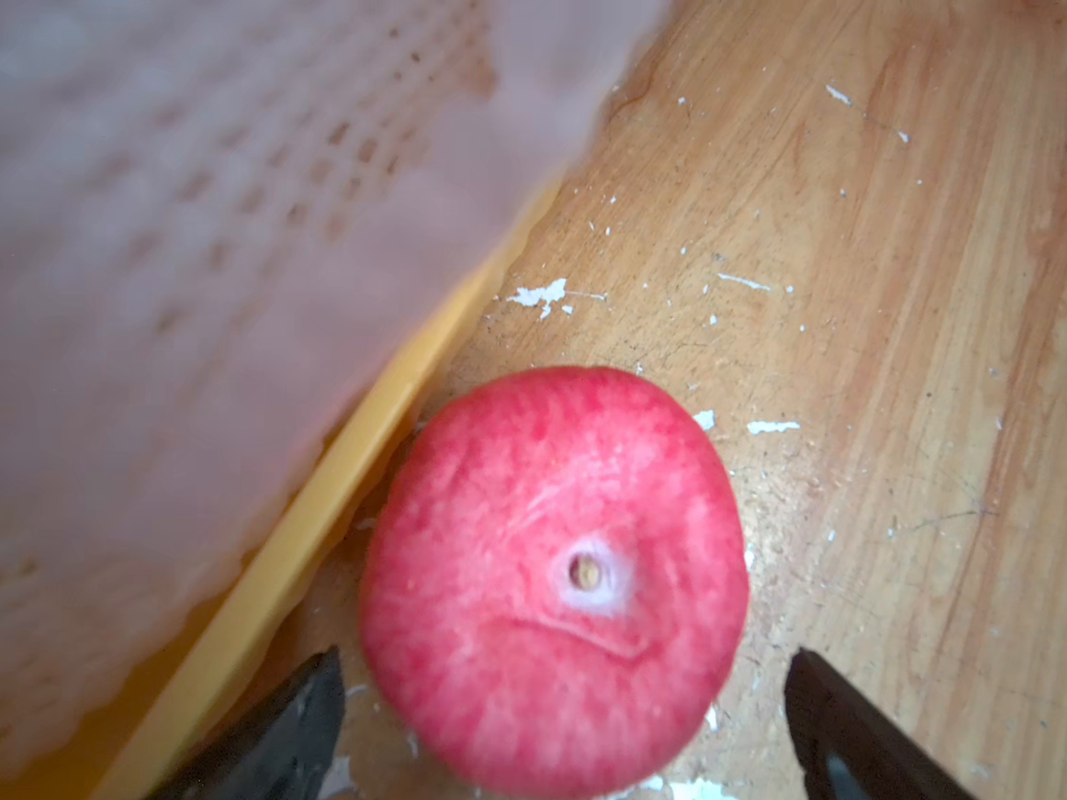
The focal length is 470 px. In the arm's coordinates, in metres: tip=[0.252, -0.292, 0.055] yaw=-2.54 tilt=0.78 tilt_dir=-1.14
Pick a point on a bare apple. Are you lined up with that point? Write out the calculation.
Bare apple: at (551, 583)
Going straight down, the gripper lands at: (564, 674)
Offset right in the picture ≈ -0.006 m
Offset up in the picture ≈ 0.018 m
Picture right, in the arm's axes = (cos(yaw), sin(yaw)) = (cos(-2.54), sin(-2.54)) = (-0.824, -0.566)
Picture up, in the arm's axes = (-sin(yaw), cos(yaw)) = (0.566, -0.824)
Move = offset right × picture right + offset up × picture up = -0.006 × (-0.824, -0.566) + 0.018 × (0.566, -0.824) = (0.015, -0.011) m
Goal = tip + move = (0.252, -0.292) + (0.015, -0.011) = (0.267, -0.303) m
Length of the move = √(0.015² + (-0.011)²) = 0.019 m
Lined up (within 0.02 m)? 0.019 < 0.02, so yes
